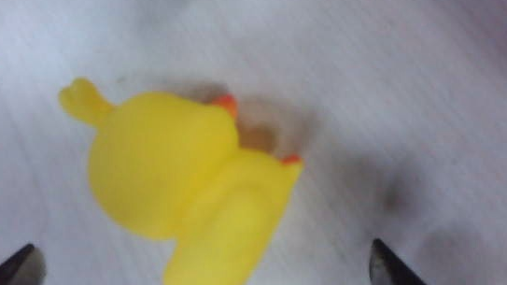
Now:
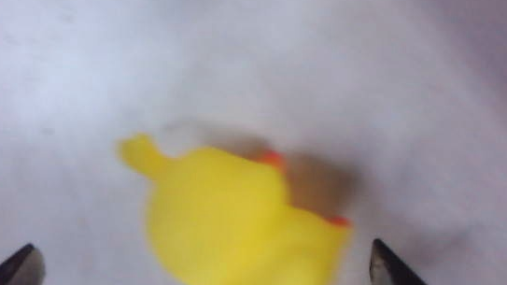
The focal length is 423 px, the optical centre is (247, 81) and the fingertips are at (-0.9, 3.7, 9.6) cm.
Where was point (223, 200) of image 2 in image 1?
[164, 141]
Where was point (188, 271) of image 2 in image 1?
[129, 216]
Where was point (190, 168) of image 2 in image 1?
[132, 111]
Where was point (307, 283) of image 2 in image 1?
[255, 223]
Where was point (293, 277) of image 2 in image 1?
[239, 217]
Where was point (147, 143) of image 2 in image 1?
[89, 88]
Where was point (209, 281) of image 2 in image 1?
[152, 225]
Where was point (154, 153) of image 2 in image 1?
[98, 99]
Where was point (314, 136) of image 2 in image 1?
[274, 84]
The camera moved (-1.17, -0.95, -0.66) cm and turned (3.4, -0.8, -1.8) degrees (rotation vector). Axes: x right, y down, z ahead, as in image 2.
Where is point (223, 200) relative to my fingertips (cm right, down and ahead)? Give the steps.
In image 1: (164, 141)
Lens distortion: small
With the camera's turn undone = (164, 141) rotated by (-3.4, 0.8, 1.8) degrees = (167, 164)
Disparity in x = 167 − 223 = -56 px
Pixels from centre = 167 − 247 = -80 px
Depth = (focal length × move right − pixels from centre × move ahead) ÷ disparity = (423 × (-1.17) − (-80) × (-0.66)) ÷ (-56) = (-494.91 − 52.8) ÷ (-56) = -547.71 ÷ (-56) = 9.8 cm
Right of the camera = (x − centre x) × depth ÷ focal length = (223 − 247) × 9.8 ÷ 423 = -0.6 cm
Down from the camera = (y − centre y) × depth ÷ focal length = (200 − 81) × 9.8 ÷ 423 = 2.8 cm
From the fingertips = (right, down, depth) − fingertips = (-0.6, 2.8, 9.8) − (-0.9, 3.7, 9.6) = (0.3, -0.9, 0.2) cm
Between the fingers? maybe
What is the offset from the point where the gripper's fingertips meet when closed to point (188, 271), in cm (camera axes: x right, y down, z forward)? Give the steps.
In image 1: (129, 216)
Lens distortion: small
With the camera's turn undone = (129, 216) rotated by (-3.4, 0.8, 1.8) degrees = (128, 240)
Disparity in x = 128 − 188 = -60 px
Pixels from centre = 128 − 247 = -119 px
Depth = (focal length × move right − pixels from centre × move ahead) ÷ disparity = (423 × (-1.17) − (-119) × (-0.66)) ÷ (-60) = (-494.91 − 78.54) ÷ (-60) = -573.45 ÷ (-60) = 9.6 cm
Right of the camera = (x − centre x) × depth ÷ focal length = (188 − 247) × 9.6 ÷ 423 = -1.3 cm
Down from the camera = (y − centre y) × depth ÷ focal length = (271 − 81) × 9.6 ÷ 423 = 4.3 cm
From the fingertips = (right, down, depth) − fingertips = (-1.3, 4.3, 9.6) − (-0.9, 3.7, 9.6) = (-0.4, 0.6, 0.0) cm
Between the fingers? yes
